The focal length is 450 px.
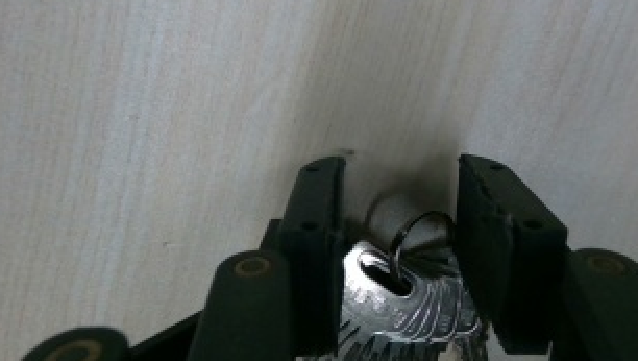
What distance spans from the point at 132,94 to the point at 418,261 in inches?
2.91

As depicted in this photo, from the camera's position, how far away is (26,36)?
4.05 inches

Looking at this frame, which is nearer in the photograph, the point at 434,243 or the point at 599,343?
the point at 599,343

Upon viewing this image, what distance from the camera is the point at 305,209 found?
0.253ft

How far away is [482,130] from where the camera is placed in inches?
4.29

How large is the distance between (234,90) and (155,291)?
0.055 m

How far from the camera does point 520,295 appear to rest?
0.233 ft

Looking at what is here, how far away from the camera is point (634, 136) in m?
0.109

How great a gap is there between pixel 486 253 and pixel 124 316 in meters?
0.093

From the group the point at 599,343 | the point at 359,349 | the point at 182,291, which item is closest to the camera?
the point at 599,343

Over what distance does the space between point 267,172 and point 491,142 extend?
5.6 cm

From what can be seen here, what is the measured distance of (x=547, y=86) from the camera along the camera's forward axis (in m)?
0.106

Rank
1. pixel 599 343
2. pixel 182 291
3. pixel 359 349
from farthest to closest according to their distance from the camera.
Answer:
pixel 182 291 → pixel 359 349 → pixel 599 343

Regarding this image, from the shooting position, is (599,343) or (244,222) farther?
(244,222)

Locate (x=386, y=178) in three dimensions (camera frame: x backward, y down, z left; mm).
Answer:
(-112, -1, -17)

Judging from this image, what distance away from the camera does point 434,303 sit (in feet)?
0.313

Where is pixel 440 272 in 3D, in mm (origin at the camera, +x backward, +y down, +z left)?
(-95, 20, -26)

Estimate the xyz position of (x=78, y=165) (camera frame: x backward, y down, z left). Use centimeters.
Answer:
(-11.1, -0.4, 5.6)

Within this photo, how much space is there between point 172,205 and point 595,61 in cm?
11.0

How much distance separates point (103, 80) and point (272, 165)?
1.65 inches

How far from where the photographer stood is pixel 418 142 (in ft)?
0.360

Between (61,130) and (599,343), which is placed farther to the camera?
(61,130)

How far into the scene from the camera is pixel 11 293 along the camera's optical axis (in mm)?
120
